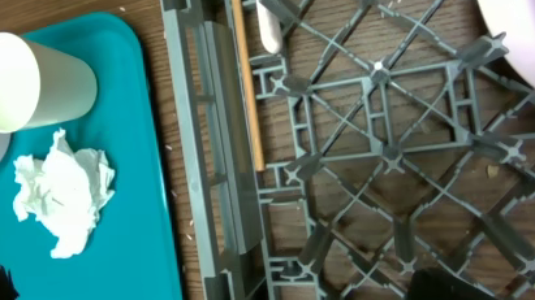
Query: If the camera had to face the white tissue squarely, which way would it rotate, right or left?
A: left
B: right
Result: A: left
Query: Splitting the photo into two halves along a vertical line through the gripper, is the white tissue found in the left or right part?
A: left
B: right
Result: A: left
